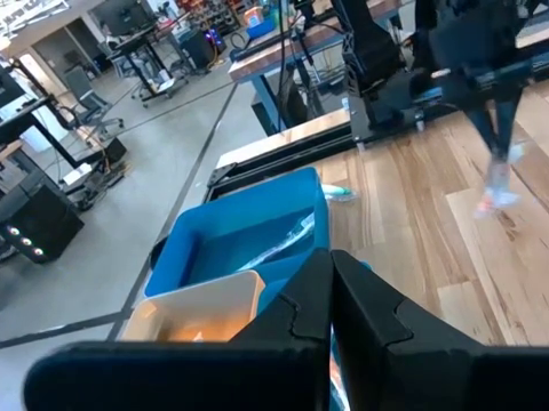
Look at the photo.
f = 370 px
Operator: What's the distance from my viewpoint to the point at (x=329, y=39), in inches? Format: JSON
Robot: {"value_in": 58.4}
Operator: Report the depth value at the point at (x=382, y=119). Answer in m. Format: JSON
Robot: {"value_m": 0.649}
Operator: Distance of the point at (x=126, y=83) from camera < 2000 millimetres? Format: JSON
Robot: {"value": false}
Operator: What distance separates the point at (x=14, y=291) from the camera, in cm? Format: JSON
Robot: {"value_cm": 309.5}
